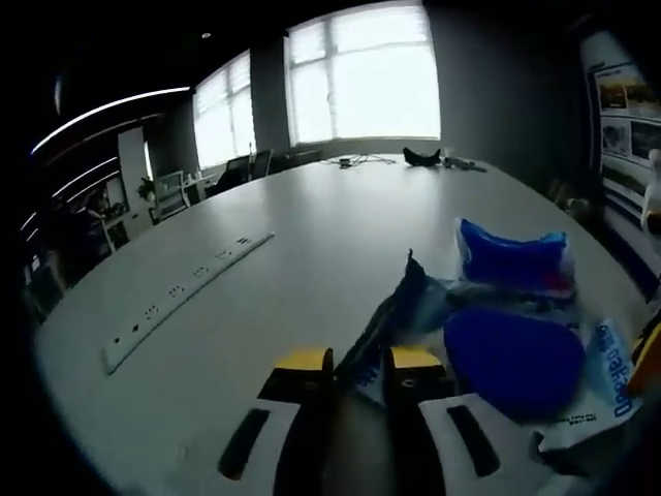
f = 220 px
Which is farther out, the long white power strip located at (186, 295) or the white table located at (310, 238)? white table
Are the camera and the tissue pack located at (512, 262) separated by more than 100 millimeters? Yes.
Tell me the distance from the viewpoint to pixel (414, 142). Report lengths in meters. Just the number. 1.820
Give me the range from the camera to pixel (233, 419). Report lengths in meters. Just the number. 0.084
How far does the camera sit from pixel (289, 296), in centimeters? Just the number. 18.1
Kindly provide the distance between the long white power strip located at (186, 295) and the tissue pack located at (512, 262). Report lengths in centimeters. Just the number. 33.4
